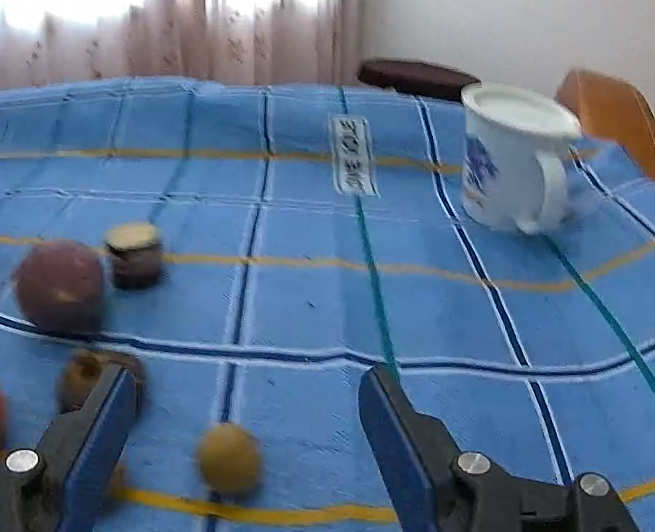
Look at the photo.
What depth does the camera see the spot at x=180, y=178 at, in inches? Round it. 14 in
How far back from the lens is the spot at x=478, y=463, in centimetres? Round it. 8 cm
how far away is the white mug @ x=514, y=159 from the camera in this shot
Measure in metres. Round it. 0.30 m
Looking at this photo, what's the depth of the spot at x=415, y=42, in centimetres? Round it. 224 cm
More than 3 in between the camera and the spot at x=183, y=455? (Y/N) Y
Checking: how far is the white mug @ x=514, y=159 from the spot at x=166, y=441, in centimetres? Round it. 28 cm
